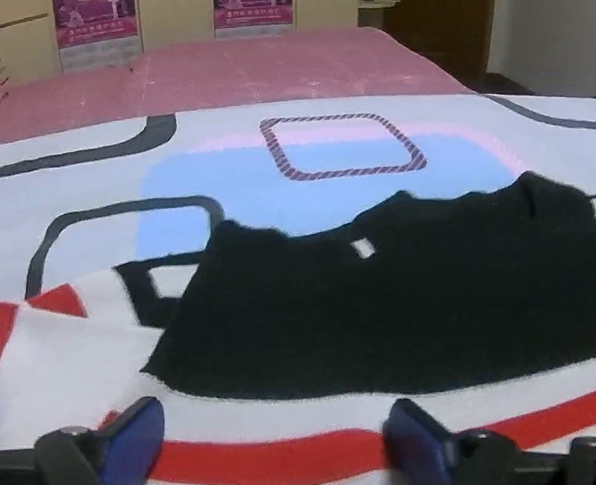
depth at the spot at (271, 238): 24cm
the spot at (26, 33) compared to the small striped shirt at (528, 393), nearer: the small striped shirt at (528, 393)
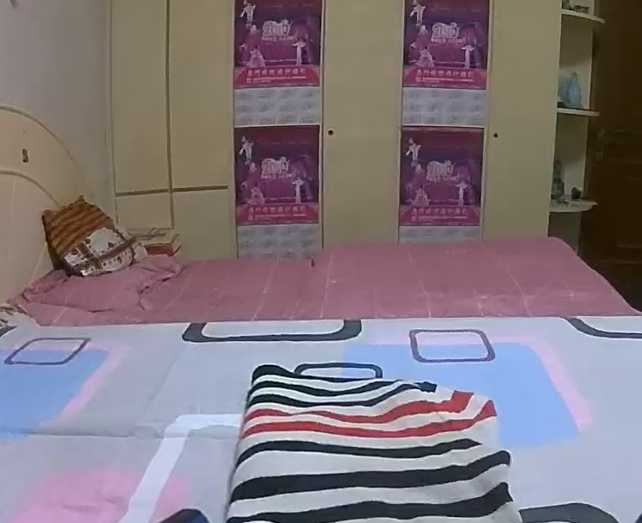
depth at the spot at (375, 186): 289cm
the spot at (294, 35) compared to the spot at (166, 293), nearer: the spot at (166, 293)
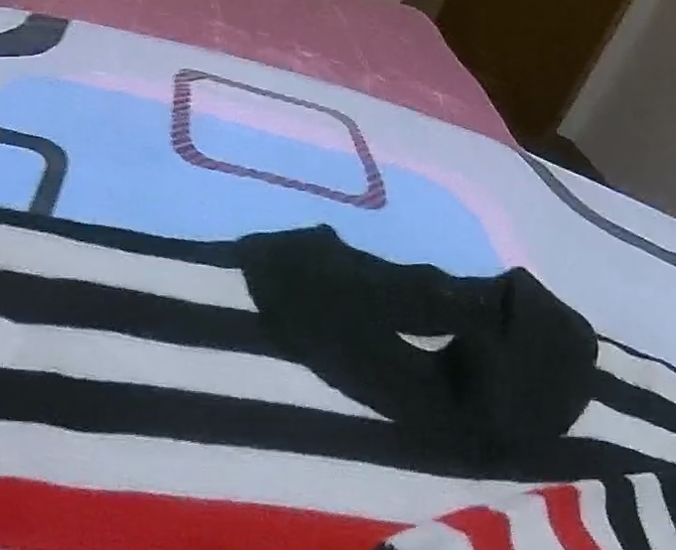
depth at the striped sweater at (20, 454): 16cm
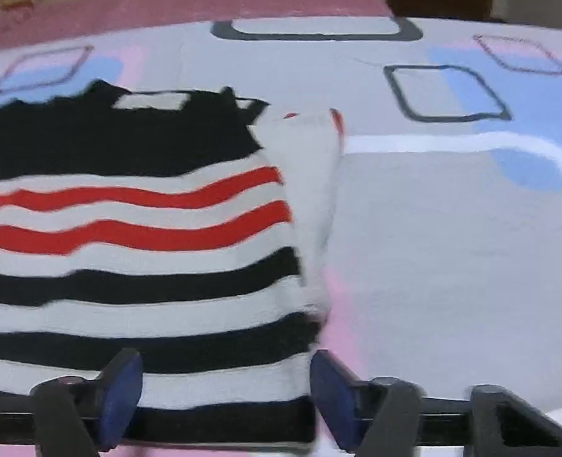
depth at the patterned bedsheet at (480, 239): 26cm
